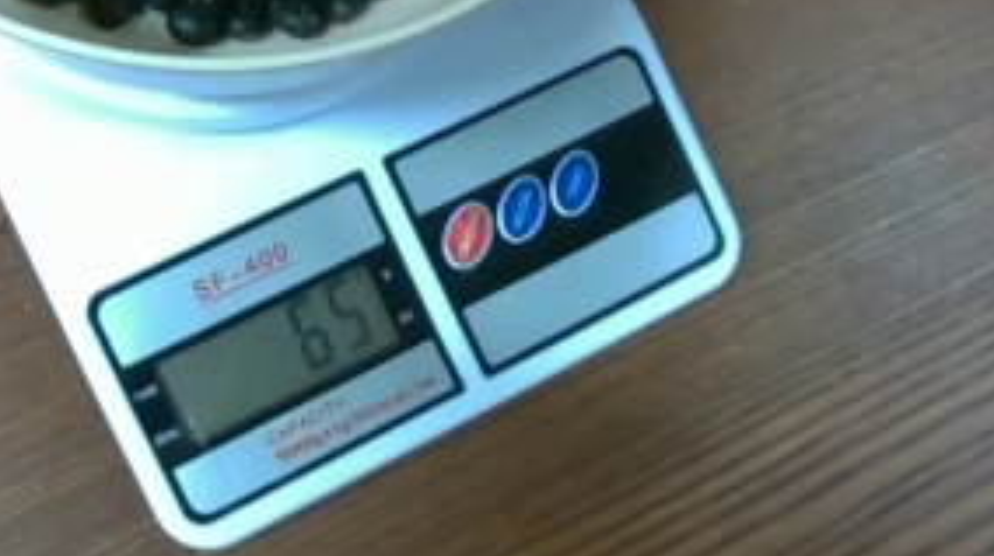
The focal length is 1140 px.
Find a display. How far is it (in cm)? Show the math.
Pixel: (320, 333)
Edges: (177, 405), (384, 301)
Size in pixels = √((384 - 177)² + (405 - 301)²) = 232 px
True size ≈ 5.1 cm
Depth = focal length × true size / size in pixels = 1140 × 5.1 / 232 = 25.1 cm
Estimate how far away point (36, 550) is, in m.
0.257
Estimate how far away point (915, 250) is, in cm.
29.8
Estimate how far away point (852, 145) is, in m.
0.301
